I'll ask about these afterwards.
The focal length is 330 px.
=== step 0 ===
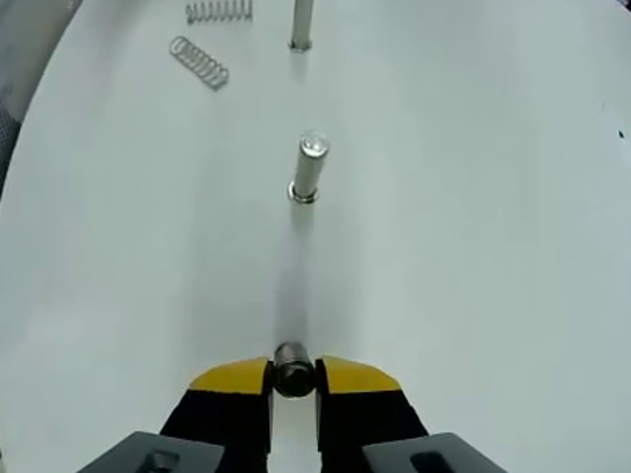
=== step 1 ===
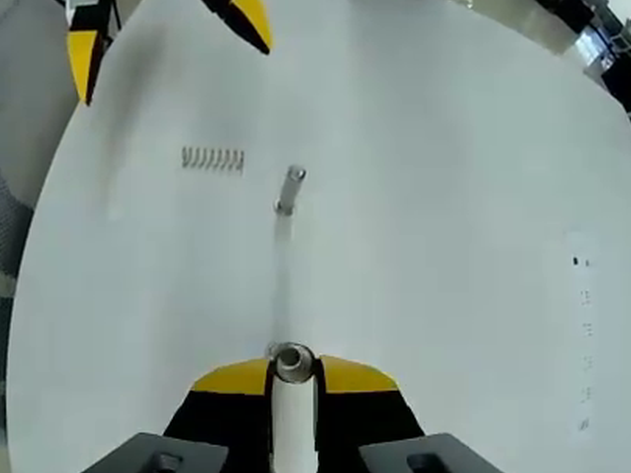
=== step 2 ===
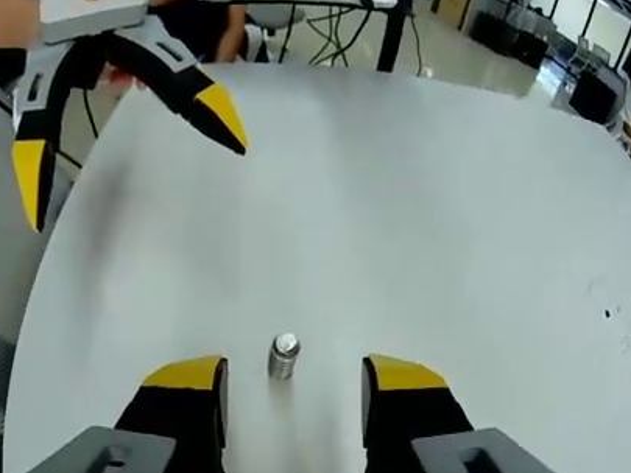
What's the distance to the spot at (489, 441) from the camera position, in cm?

Approx. 5.6 centimetres

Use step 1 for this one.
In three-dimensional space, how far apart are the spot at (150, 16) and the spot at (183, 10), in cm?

Approx. 4.2 centimetres

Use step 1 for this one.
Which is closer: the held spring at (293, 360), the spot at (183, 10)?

The held spring at (293, 360)

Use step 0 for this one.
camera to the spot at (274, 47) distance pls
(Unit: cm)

Approx. 20.2 centimetres

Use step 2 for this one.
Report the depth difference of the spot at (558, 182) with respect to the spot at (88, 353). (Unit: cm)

Approx. 23.4 centimetres

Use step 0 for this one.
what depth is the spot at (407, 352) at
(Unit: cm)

Approx. 16.9 centimetres

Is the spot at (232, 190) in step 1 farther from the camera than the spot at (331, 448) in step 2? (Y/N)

Y

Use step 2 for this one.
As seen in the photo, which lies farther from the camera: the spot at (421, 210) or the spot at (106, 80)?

The spot at (421, 210)

